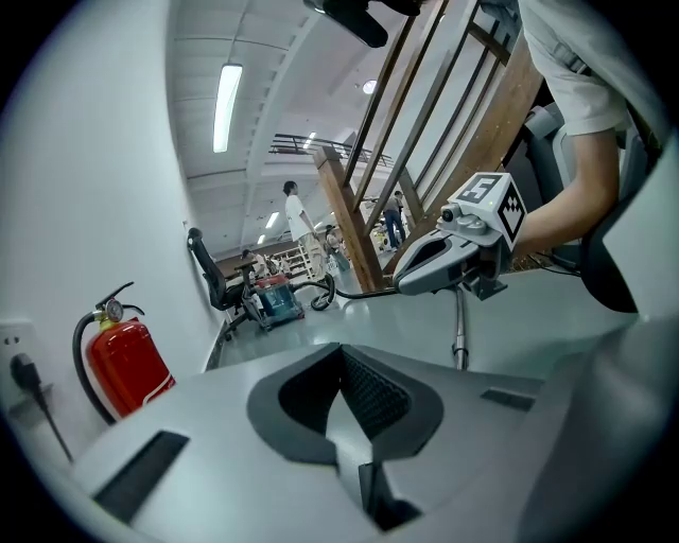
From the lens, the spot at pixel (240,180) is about 2.6 m away.
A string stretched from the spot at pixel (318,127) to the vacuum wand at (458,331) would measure 5.4 m.
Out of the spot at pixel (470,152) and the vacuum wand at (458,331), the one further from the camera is the spot at pixel (470,152).
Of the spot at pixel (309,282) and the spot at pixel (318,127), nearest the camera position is the spot at pixel (309,282).
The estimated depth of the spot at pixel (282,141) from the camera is 3.2 m.
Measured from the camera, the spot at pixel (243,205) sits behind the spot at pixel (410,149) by 3.1 m.
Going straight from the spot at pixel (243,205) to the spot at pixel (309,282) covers 3.8 m.
